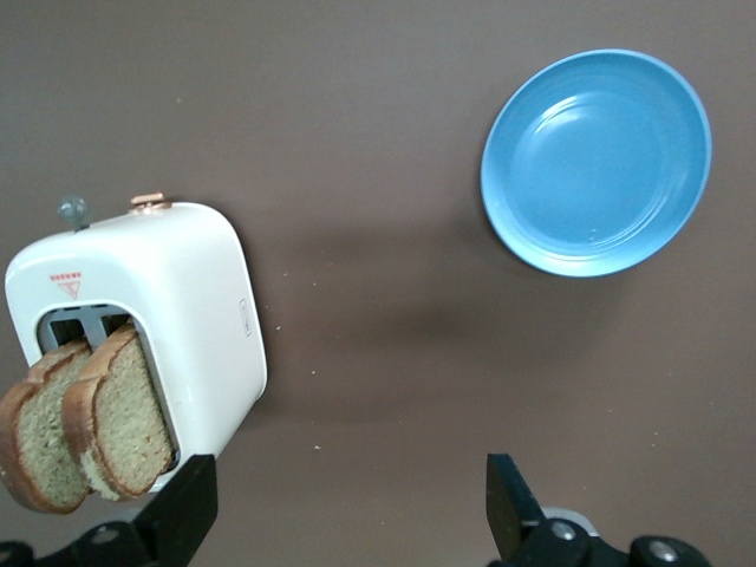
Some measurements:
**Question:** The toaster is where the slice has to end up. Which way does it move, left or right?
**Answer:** right

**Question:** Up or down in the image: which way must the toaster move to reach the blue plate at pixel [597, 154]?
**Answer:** up

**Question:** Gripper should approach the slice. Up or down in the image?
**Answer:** down

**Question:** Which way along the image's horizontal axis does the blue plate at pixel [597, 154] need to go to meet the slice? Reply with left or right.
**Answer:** left

